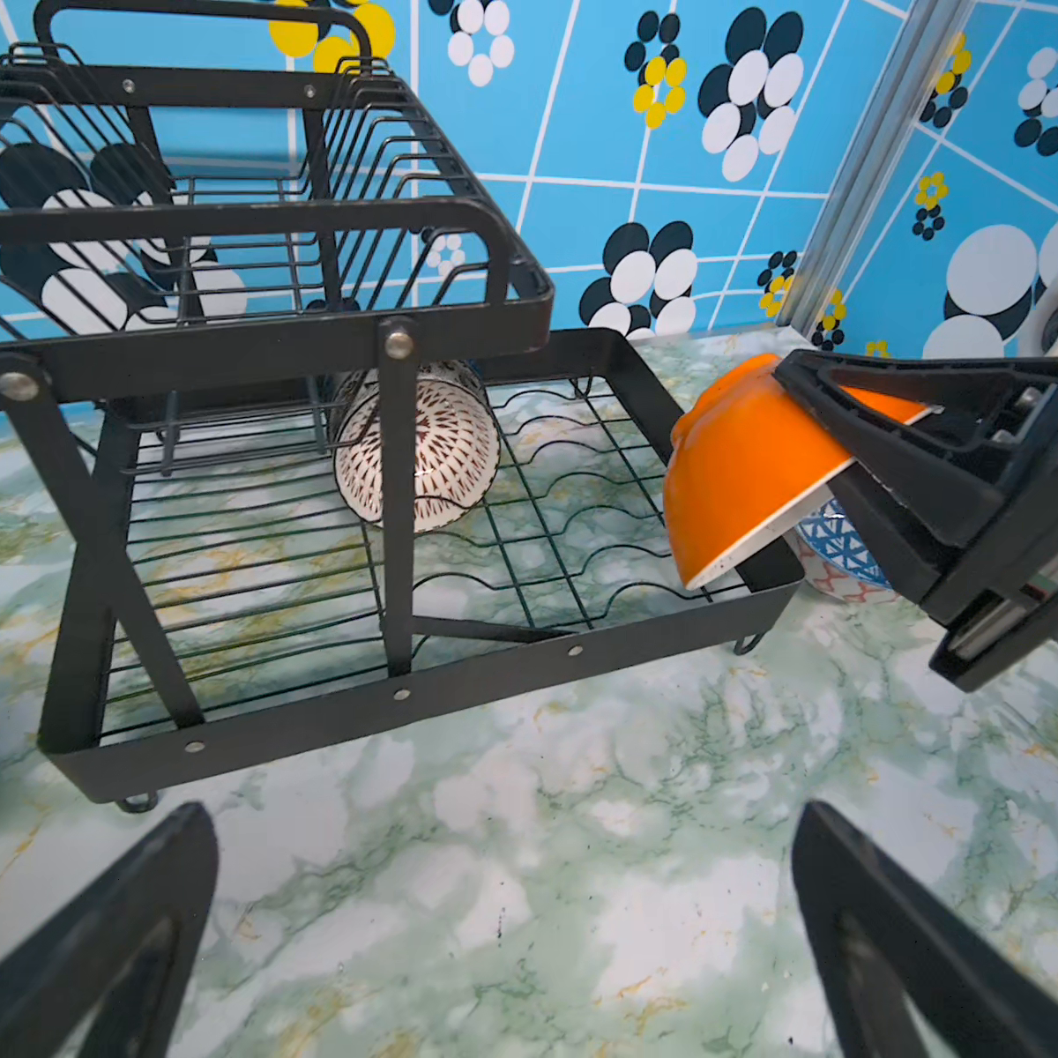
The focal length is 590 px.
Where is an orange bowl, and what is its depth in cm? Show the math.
Position in the image: (756, 460)
Endpoints: (666, 519), (807, 414)
Size in the image = √((807 − 666)² + (519 − 414)²) = 176 px
Real size ≈ 6.6 cm
Depth = focal length × real size ÷ size in the image = 590 × 6.6 ÷ 176 = 22.1 cm
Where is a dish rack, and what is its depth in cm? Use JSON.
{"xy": [203, 482], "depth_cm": 46.1}
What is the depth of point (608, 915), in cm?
29.4
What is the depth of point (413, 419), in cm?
19.1
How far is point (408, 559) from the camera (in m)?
0.236
